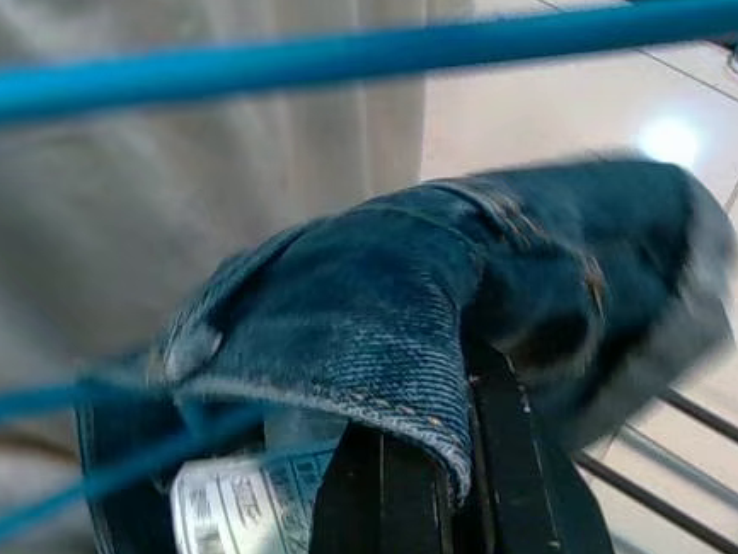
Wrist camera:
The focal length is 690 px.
Comparing the spot at pixel <668, 476> with the spot at pixel <495, 403>, the object at greater depth is the spot at pixel <668, 476>.
Looking through the camera, the spot at pixel <403, 201> is about 11.7 centimeters away.
Looking through the camera, the blue denim garment at <384, 321> is about 8.4 centimeters away.
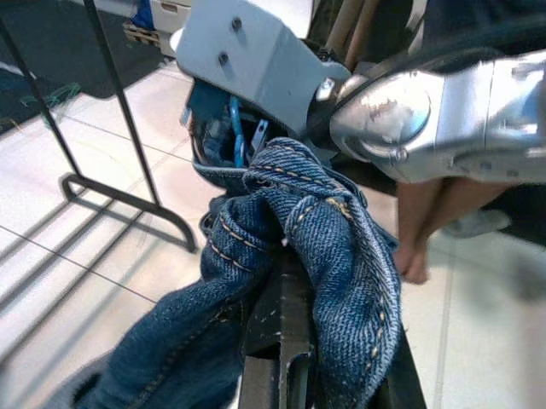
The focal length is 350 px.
Comparing the jeans at <333, 239> with the spot at pixel <225, 322>, the object at greater depth is the spot at pixel <225, 322>.
Looking through the camera, the spot at pixel <182, 319> is about 9.0 centimeters away.
Looking through the camera, the spot at pixel <73, 180> is about 100.8 centimeters away.
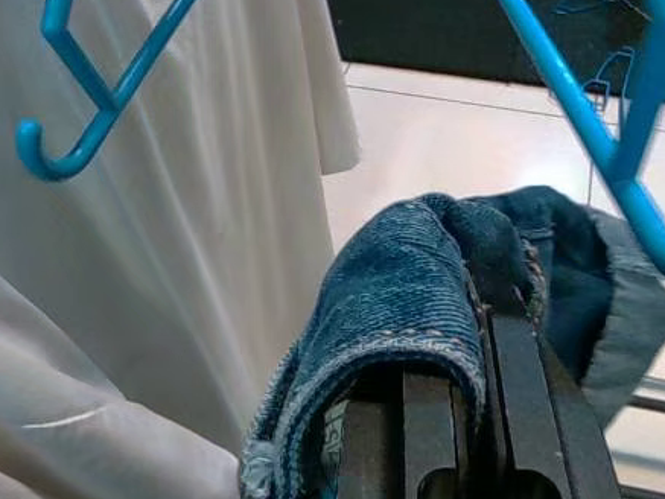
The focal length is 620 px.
Comparing the spot at pixel <375, 466> with the spot at pixel <262, 139>, the object at greater depth is the spot at pixel <262, 139>.
Looking through the camera, the spot at pixel <206, 276> is about 38.3 centimeters away.
Looking through the camera, the spot at pixel <216, 140> is about 39.1 centimeters away.
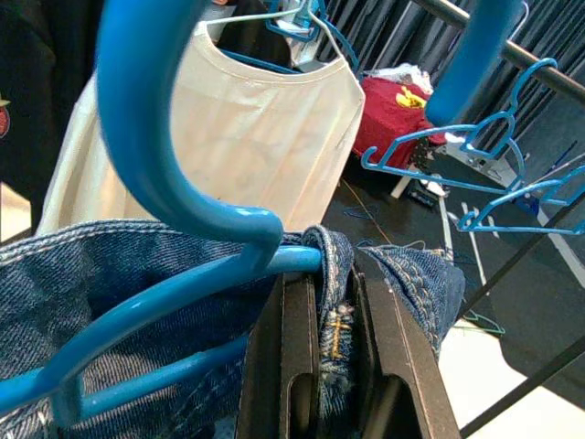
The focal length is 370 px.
Comparing the spot at pixel <247, 185> with the spot at pixel <337, 280>, the object at greater depth is the spot at pixel <247, 185>.
Looking through the camera, the spot at pixel <142, 187> is about 5.5 centimeters away.
Looking through the camera, the spot at pixel <271, 198> is about 56.3 centimeters away.
